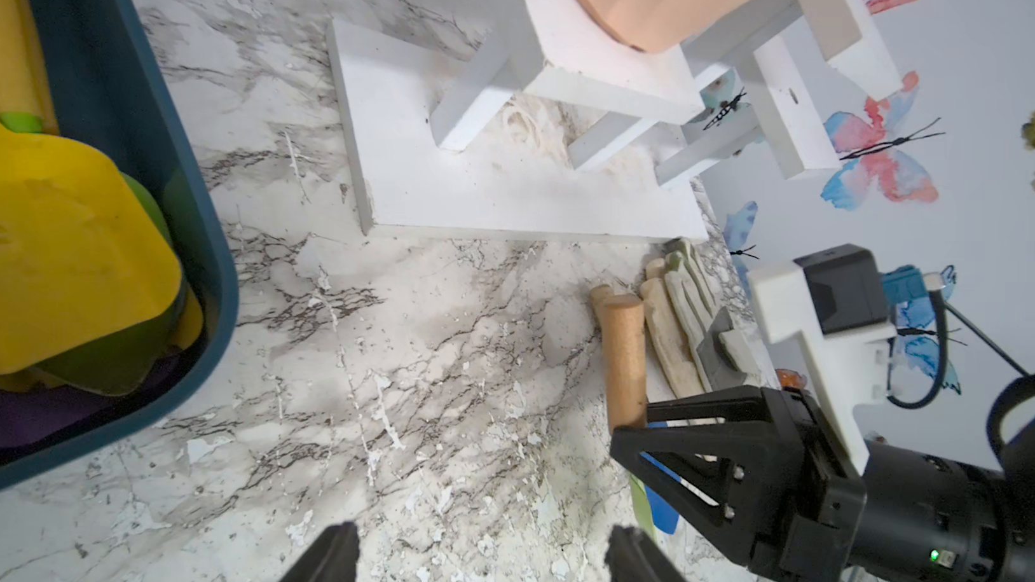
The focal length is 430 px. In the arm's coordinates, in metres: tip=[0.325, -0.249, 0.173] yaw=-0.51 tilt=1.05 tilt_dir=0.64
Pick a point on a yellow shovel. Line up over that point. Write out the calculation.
Yellow shovel: pixel (16, 247)
Spot straight below the gripper: (294, 533)
Error right in the picture ≈ -0.123 m
Error up in the picture ≈ 0.089 m
Picture right, in the arm's axes = (cos(yaw), sin(yaw)) = (cos(-0.51), sin(-0.51)) = (0.873, -0.488)
Picture up, in the arm's axes = (-sin(yaw), cos(yaw)) = (0.488, 0.873)
Move = error right × picture right + error up × picture up = -0.123 × (0.873, -0.488) + 0.089 × (0.488, 0.873) = (-0.064, 0.138) m
Target = tip + move = (0.325, -0.249) + (-0.064, 0.138) = (0.261, -0.111) m
Length of the move = √((-0.064)² + 0.138²) = 0.152 m
Already lined up (within 0.02 m)? 0.152 ≥ 0.02, so no
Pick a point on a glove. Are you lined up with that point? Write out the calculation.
Glove: pixel (684, 311)
Spot straight below the gripper: (294, 533)
Error right in the picture ≈ 0.360 m
Error up in the picture ≈ 0.196 m
Picture right, in the arm's axes = (cos(yaw), sin(yaw)) = (cos(-0.51), sin(-0.51)) = (0.873, -0.488)
Picture up, in the arm's axes = (-sin(yaw), cos(yaw)) = (0.488, 0.873)
Move = error right × picture right + error up × picture up = 0.360 × (0.873, -0.488) + 0.196 × (0.488, 0.873) = (0.410, -0.005) m
Target = tip + move = (0.325, -0.249) + (0.410, -0.005) = (0.735, -0.254) m
Length of the move = √(0.410² + (-0.005)²) = 0.410 m
Lined up (within 0.02 m)? 0.410 ≥ 0.02, so no
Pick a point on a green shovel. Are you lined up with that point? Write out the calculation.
Green shovel: pixel (623, 352)
Spot straight below the gripper: (294, 533)
Error right in the picture ≈ 0.123 m
Error up in the picture ≈ 0.079 m
Picture right, in the arm's axes = (cos(yaw), sin(yaw)) = (cos(-0.51), sin(-0.51)) = (0.873, -0.488)
Picture up, in the arm's axes = (-sin(yaw), cos(yaw)) = (0.488, 0.873)
Move = error right × picture right + error up × picture up = 0.123 × (0.873, -0.488) + 0.079 × (0.488, 0.873) = (0.146, 0.009) m
Target = tip + move = (0.325, -0.249) + (0.146, 0.009) = (0.471, -0.240) m
Length of the move = √(0.146² + 0.009²) = 0.146 m
Lined up (within 0.02 m)? 0.146 ≥ 0.02, so no
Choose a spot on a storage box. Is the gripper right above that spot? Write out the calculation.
Storage box: pixel (118, 47)
Spot straight below the gripper: (294, 533)
Error right in the picture ≈ -0.118 m
Error up in the picture ≈ 0.179 m
Picture right, in the arm's axes = (cos(yaw), sin(yaw)) = (cos(-0.51), sin(-0.51)) = (0.873, -0.488)
Picture up, in the arm's axes = (-sin(yaw), cos(yaw)) = (0.488, 0.873)
Move = error right × picture right + error up × picture up = -0.118 × (0.873, -0.488) + 0.179 × (0.488, 0.873) = (-0.016, 0.214) m
Target = tip + move = (0.325, -0.249) + (-0.016, 0.214) = (0.309, -0.035) m
Length of the move = √((-0.016)² + 0.214²) = 0.215 m
Lined up (within 0.02 m)? 0.215 ≥ 0.02, so no
